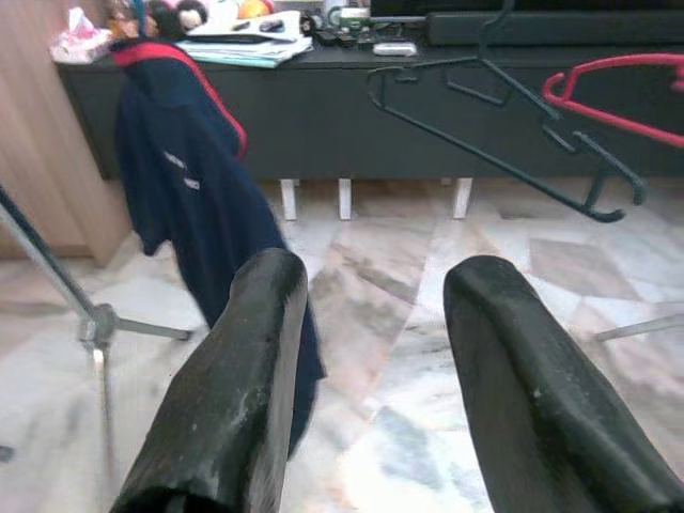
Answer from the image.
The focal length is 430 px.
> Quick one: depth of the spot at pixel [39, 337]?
105.6 cm
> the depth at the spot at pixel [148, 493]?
6.6 cm
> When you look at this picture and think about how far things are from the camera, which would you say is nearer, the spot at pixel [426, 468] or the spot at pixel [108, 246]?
The spot at pixel [426, 468]
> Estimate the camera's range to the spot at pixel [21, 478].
81.0 cm
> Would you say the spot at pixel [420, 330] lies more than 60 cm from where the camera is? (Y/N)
Y
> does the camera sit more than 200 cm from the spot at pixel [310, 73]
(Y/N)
N
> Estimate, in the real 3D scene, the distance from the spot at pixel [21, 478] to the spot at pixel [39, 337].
36.3 cm
